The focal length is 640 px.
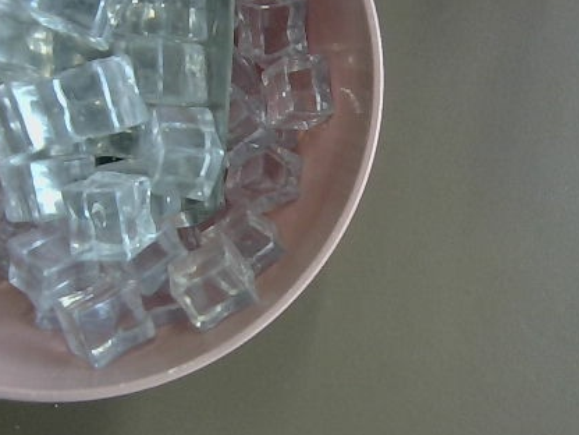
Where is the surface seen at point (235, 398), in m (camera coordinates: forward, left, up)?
(0.300, 0.025, -0.083)

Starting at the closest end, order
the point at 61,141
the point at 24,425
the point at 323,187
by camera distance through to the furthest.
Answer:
the point at 61,141
the point at 323,187
the point at 24,425

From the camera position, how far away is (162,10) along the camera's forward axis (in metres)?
0.21

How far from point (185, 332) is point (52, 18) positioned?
11.2 cm

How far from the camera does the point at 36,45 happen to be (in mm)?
208

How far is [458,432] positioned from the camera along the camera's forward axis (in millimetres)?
306

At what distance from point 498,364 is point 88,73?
0.23m

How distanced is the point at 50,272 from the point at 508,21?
0.771 ft

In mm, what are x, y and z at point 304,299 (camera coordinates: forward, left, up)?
(302, -7, -38)

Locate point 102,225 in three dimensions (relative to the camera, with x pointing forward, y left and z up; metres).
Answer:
(0.209, 0.060, -0.002)

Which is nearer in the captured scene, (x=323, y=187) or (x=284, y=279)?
(x=284, y=279)

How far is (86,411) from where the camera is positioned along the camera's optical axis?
0.30 metres

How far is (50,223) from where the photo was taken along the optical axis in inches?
8.52

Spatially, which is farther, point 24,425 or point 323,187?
point 24,425

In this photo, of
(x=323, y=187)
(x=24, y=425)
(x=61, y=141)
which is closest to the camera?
(x=61, y=141)

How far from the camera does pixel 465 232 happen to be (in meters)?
0.31

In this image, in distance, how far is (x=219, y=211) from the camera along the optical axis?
0.23m

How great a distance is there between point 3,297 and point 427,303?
0.602 ft

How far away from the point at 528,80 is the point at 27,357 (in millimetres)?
249

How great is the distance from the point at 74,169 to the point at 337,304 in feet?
0.46

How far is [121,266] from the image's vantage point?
21.9cm

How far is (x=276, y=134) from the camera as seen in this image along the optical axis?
0.25 metres

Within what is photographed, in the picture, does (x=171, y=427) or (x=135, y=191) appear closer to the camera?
(x=135, y=191)
